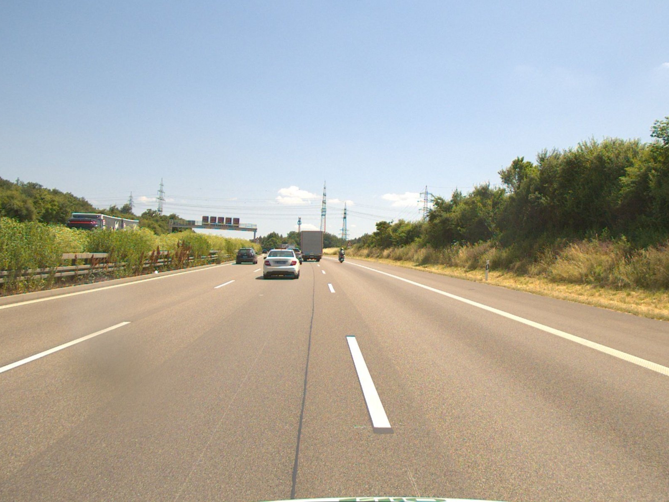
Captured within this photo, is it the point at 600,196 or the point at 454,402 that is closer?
the point at 454,402

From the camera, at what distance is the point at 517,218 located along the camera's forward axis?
157 feet

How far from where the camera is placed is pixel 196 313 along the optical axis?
1607 centimetres

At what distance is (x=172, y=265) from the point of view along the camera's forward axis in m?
39.5

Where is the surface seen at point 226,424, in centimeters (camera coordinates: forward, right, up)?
(596, -94, -145)

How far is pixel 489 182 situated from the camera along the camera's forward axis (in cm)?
5739

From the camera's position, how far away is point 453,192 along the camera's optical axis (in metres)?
67.8

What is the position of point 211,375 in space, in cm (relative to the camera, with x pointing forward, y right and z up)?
(811, -147, -142)

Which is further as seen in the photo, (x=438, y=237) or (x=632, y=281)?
(x=438, y=237)

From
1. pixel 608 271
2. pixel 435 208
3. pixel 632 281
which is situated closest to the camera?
pixel 632 281

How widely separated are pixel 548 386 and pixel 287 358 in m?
3.57

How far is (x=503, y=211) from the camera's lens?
2184 inches

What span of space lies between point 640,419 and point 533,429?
1.19 metres

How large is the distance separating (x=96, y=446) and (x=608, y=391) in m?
5.35

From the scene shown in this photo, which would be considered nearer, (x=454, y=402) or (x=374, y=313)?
(x=454, y=402)

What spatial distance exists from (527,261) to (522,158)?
49.0ft

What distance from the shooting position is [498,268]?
41.6 m

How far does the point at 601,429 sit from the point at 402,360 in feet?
12.4

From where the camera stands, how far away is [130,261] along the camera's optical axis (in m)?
30.9

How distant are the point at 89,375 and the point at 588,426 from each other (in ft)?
18.6

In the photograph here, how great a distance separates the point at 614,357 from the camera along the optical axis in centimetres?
984

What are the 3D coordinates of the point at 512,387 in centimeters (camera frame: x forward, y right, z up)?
(761, 203, -148)

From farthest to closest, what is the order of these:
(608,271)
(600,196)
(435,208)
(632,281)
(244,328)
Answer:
1. (435,208)
2. (600,196)
3. (608,271)
4. (632,281)
5. (244,328)
